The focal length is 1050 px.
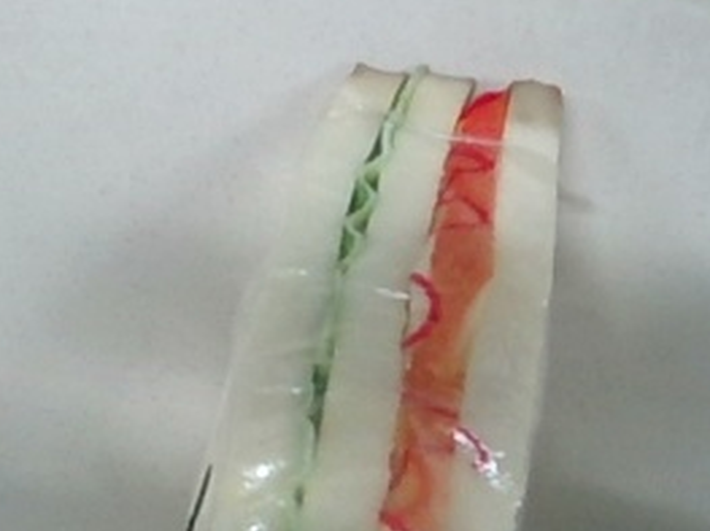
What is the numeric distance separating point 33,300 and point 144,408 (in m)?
0.036

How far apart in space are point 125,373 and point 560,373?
0.098m

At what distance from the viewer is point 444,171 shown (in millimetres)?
191

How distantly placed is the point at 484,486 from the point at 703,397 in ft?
0.267

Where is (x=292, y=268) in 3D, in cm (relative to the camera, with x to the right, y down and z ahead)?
(-1.1, 0.0, 18.6)

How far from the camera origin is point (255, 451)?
0.173 meters

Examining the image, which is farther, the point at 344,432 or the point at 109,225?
the point at 109,225

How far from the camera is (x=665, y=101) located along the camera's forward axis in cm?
22.2

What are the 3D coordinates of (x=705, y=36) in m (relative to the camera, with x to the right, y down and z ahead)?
(0.073, -0.048, 0.220)

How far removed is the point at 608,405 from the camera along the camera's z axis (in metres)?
0.234

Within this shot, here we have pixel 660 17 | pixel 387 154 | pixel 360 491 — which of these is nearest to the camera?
pixel 360 491

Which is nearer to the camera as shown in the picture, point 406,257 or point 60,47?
point 406,257

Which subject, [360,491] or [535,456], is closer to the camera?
[360,491]

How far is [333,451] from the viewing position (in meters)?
0.172

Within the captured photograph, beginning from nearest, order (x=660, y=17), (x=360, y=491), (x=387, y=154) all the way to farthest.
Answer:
(x=360, y=491), (x=387, y=154), (x=660, y=17)

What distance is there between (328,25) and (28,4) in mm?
67

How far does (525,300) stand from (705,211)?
65 millimetres

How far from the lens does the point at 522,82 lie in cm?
22.1

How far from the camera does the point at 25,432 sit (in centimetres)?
24.3

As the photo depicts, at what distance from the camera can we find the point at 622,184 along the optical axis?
8.89 inches

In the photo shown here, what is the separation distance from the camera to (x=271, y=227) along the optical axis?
0.231m

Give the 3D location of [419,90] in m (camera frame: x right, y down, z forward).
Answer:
(0.013, -0.035, 0.212)
